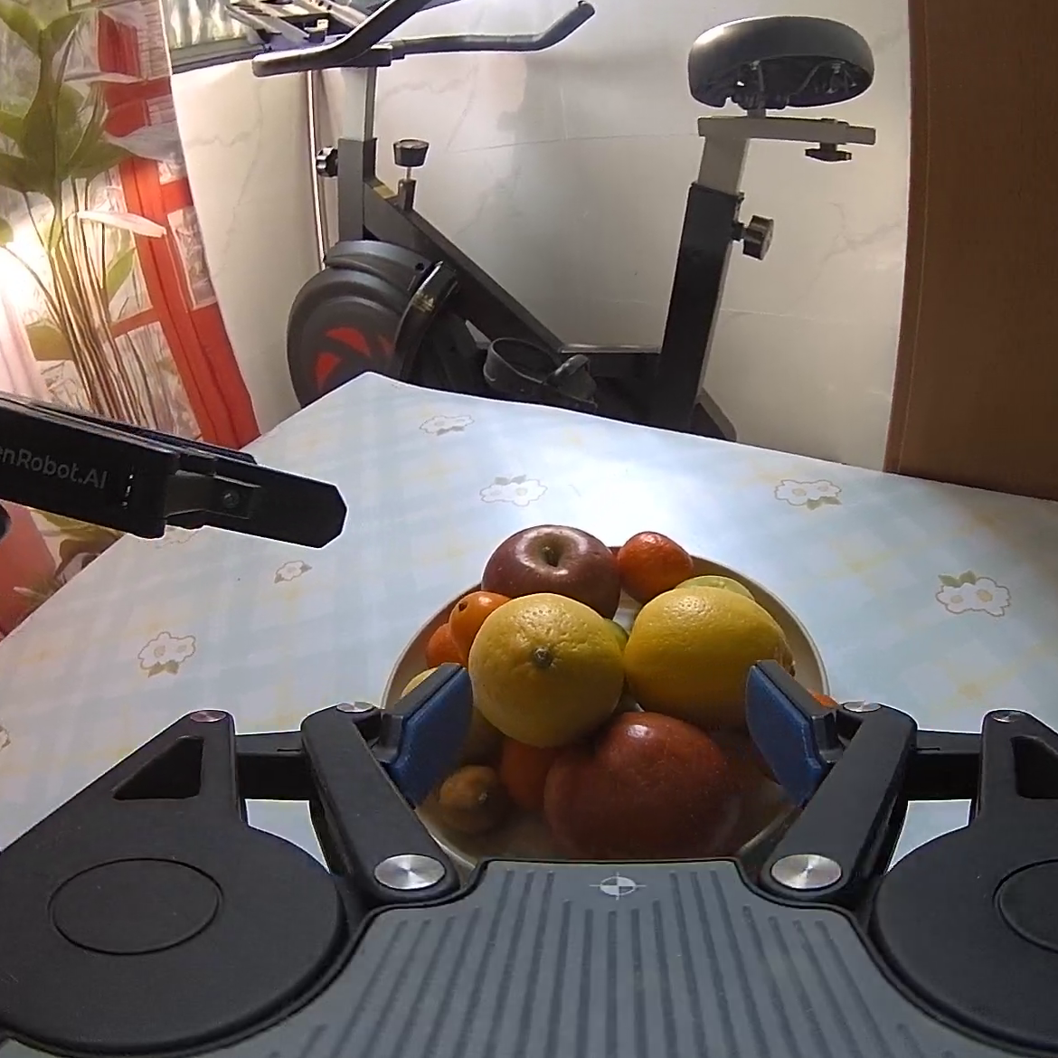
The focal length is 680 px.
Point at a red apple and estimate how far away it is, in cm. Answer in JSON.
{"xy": [547, 560], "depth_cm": 31.6}
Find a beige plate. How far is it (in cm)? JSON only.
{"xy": [522, 836], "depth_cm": 25.0}
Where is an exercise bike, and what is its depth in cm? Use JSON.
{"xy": [396, 302], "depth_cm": 100.3}
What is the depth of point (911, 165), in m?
0.368
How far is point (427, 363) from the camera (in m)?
1.039
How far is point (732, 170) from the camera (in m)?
0.707
